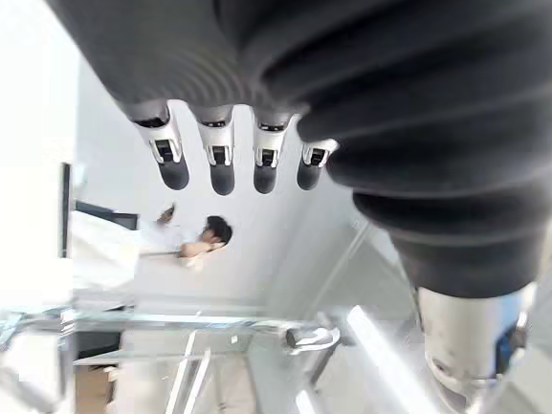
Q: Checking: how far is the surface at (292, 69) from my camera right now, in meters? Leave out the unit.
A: 0.062
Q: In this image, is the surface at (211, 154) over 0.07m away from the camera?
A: Yes
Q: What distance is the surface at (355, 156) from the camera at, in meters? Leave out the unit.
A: 0.070
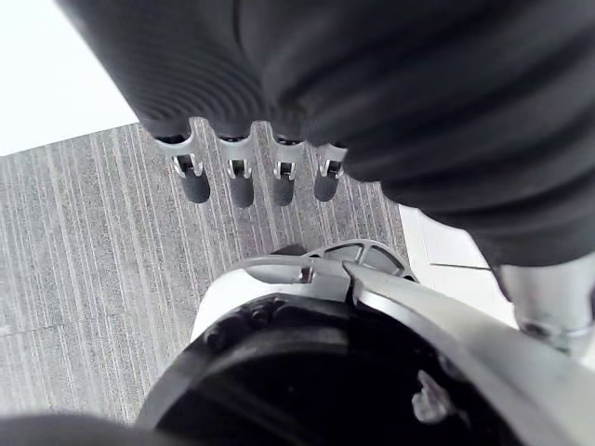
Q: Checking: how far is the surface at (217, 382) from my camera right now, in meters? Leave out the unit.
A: 0.063
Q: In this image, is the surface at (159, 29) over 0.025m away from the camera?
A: Yes
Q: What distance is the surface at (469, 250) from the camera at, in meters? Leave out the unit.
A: 0.359
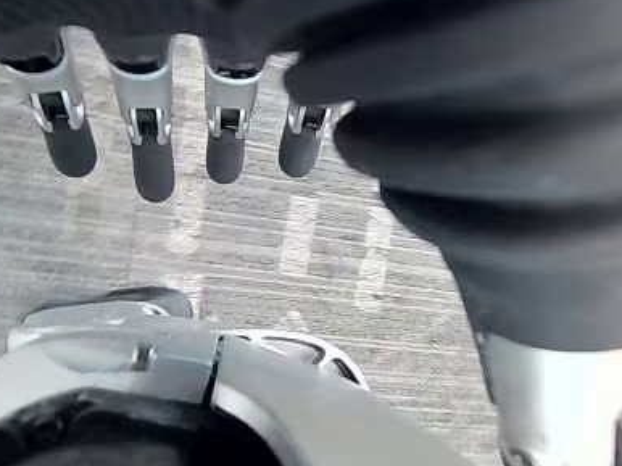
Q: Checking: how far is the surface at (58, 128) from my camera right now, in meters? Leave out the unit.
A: 0.140
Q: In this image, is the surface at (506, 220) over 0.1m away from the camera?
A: No
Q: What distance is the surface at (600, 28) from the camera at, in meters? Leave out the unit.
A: 0.058
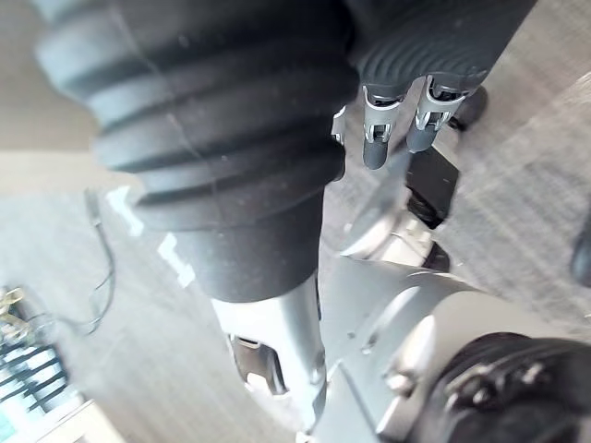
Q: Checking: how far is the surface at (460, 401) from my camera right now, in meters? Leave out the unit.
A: 0.099
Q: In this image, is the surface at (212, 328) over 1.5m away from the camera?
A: No
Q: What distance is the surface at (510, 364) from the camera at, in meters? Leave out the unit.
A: 0.094
